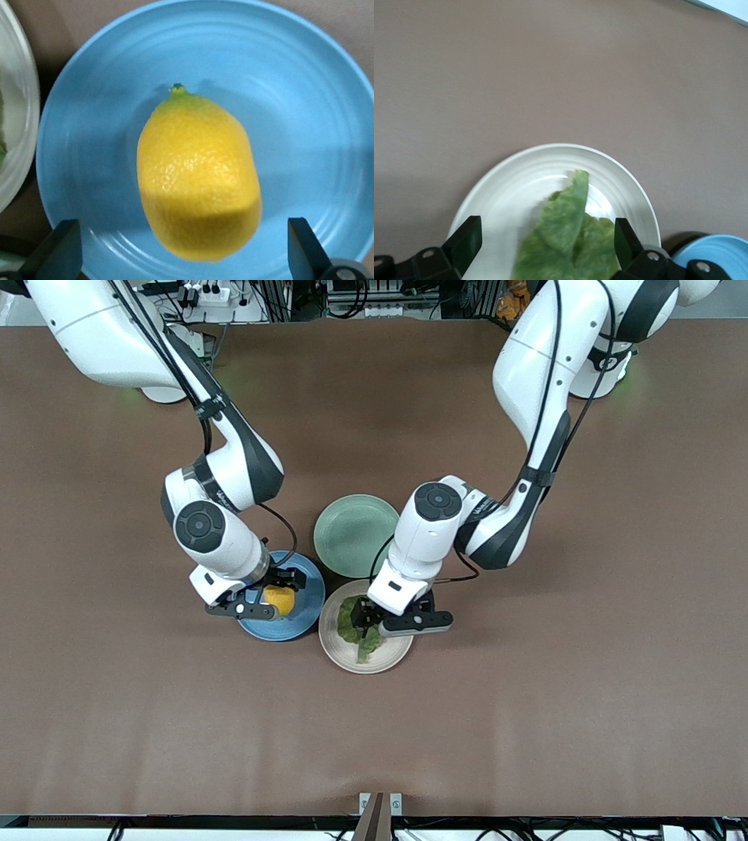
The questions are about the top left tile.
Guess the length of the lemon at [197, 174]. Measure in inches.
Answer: 3 in or so.
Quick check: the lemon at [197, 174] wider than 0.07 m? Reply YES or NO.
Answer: NO
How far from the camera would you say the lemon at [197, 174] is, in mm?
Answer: The depth is 152 mm.
